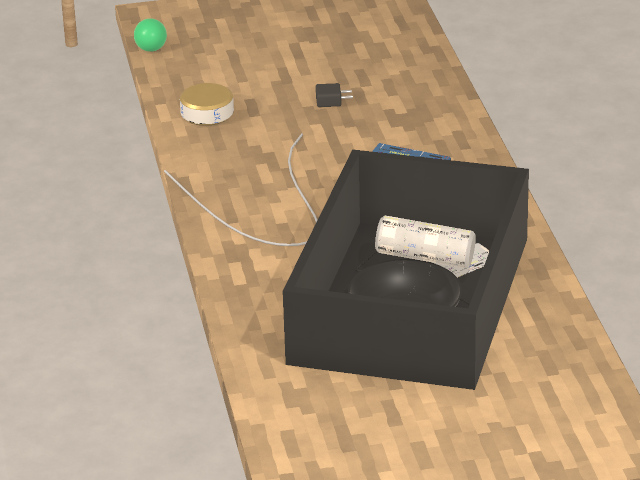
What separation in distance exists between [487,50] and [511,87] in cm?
17.8

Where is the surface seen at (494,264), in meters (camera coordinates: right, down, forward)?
(0.234, 0.033, 3.146)

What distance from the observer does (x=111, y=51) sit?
526.2cm

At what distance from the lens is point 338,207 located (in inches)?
130.35

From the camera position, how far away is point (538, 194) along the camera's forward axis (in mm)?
4697

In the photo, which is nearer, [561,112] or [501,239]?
[501,239]

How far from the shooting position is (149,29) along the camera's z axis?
153.82 inches

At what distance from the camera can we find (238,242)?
3431mm

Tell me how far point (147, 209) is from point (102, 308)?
1.168ft

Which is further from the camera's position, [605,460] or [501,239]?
[501,239]

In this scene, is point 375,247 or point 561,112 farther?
point 561,112

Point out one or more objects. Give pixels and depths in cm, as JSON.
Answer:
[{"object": "ball", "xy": [150, 35], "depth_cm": 390.7}, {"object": "plug", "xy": [330, 95], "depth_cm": 375.2}]

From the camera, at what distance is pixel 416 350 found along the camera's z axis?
309.8 centimetres

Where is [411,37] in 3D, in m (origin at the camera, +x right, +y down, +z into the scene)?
(0.154, -0.342, 3.962)

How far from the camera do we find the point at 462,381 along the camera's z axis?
10.190 feet

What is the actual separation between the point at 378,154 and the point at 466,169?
0.131 m

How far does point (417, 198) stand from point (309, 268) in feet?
0.969

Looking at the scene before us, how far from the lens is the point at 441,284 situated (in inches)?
128.84
